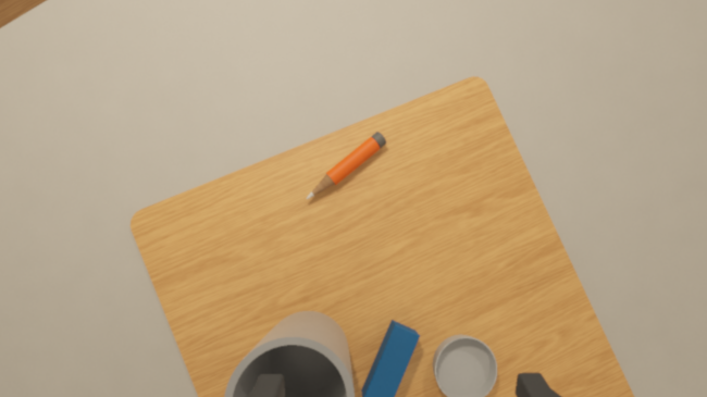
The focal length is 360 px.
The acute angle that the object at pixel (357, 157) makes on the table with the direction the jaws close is 41°.
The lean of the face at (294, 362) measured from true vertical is 90°.
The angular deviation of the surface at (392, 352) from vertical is 90°.
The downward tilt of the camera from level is 82°.
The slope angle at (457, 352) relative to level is 0°.
